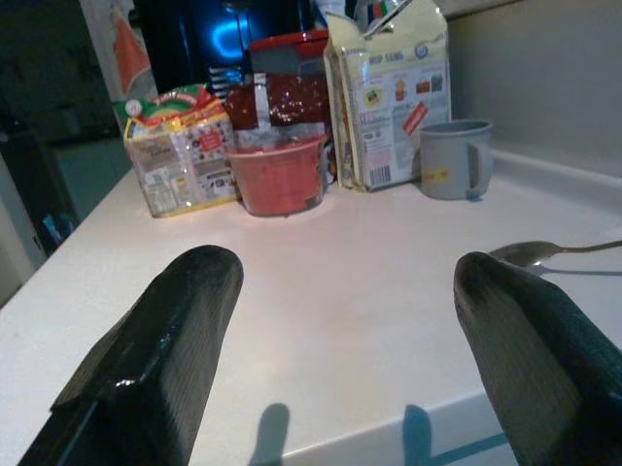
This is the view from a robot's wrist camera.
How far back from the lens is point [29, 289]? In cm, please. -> Close to 39.6 centimetres.
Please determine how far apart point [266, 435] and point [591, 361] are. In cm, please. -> About 17.5 centimetres, straight-line.
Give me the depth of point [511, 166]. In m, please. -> 0.468 metres from the camera.
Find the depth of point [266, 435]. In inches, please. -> 7.8 inches from the camera.
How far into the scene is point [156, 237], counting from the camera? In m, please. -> The depth is 0.487 metres.
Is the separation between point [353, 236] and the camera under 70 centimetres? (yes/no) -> yes
